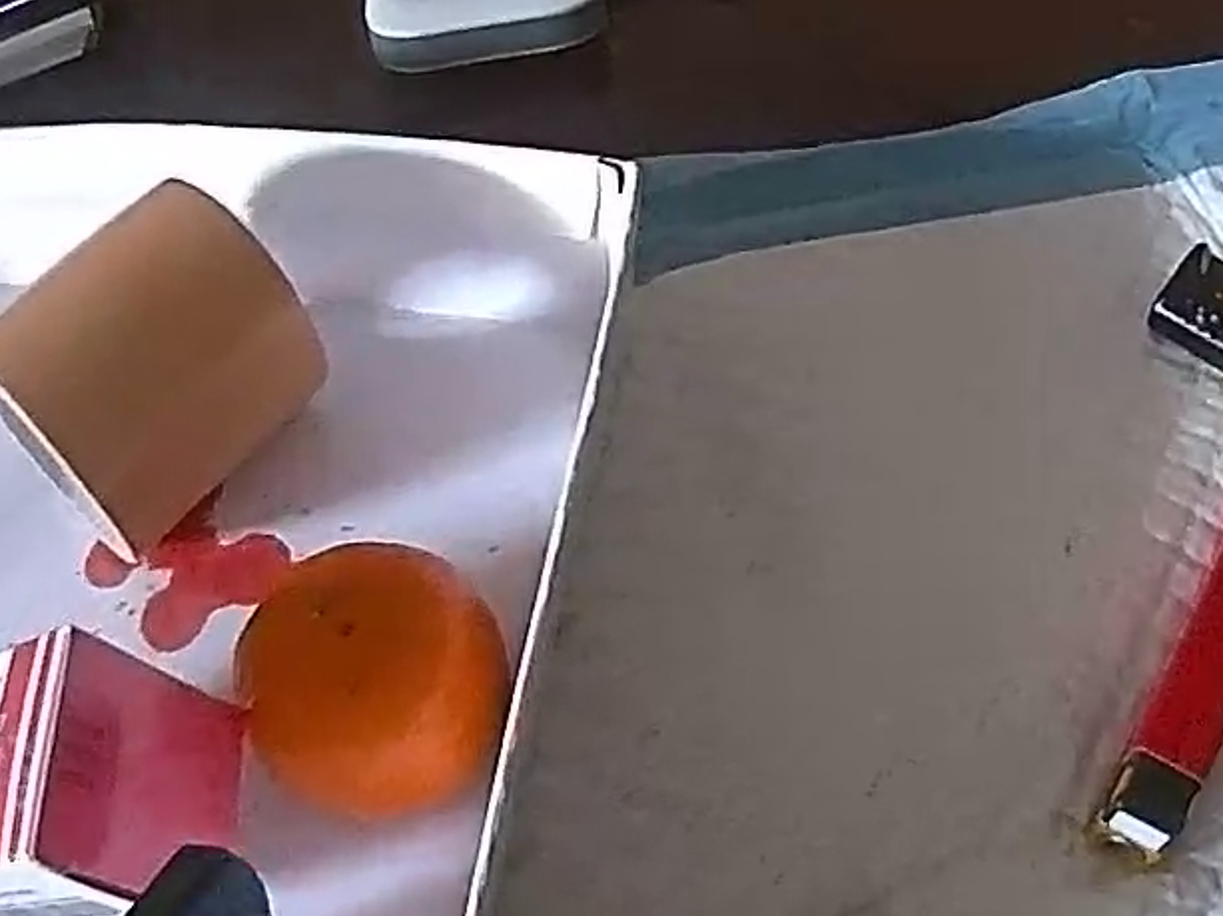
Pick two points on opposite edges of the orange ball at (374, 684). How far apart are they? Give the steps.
Physical size ≈ 3.9 cm
Endpoints: (347, 543), (400, 815)
Size in the image = √((400 - 347)² + (815 - 543)²) = 277 px
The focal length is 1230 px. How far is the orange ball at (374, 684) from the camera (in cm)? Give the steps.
Depth = focal length × physical size / size in the image = 1230 × 3.9 / 277 = 17.3 cm
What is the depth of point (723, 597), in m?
0.20
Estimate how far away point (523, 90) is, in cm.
27.1
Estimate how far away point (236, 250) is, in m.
0.18
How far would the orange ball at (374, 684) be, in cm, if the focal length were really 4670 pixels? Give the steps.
Depth = focal length × physical size / size in the image = 4670 × 3.9 / 277 = 65.8 cm
